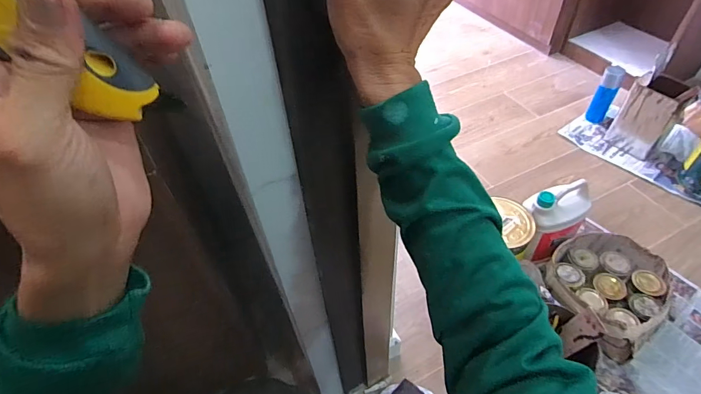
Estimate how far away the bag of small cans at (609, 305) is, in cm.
102.2
